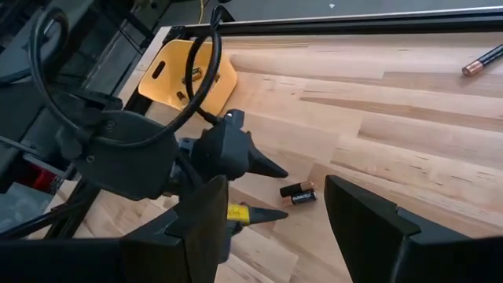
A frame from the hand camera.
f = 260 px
Would the gripper still be short of the black-and-copper Duracell battery at (306, 196) after advancing 10 cm in the direction it points?
1: No
2: Yes
2: Yes

For alignment with the black-and-copper Duracell battery at (306, 196), is a rightward move of the end effector required?
1: No
2: Yes
2: Yes

quick one: wrist camera frame, up or down for the fingers to point at the black-and-copper Duracell battery at (306, 196)
1: down
2: up
1: down

